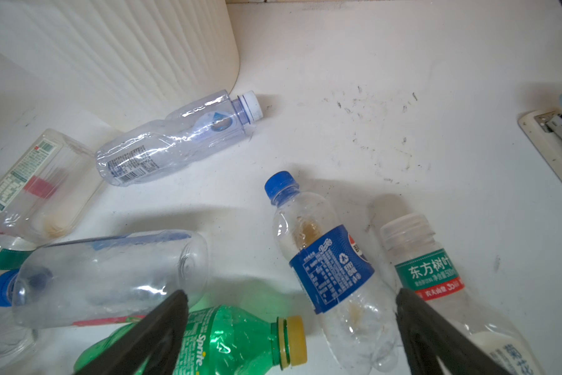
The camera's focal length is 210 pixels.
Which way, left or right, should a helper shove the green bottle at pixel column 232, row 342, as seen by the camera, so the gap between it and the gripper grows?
left
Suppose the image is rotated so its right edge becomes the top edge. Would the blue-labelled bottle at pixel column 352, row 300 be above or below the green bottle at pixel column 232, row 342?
above
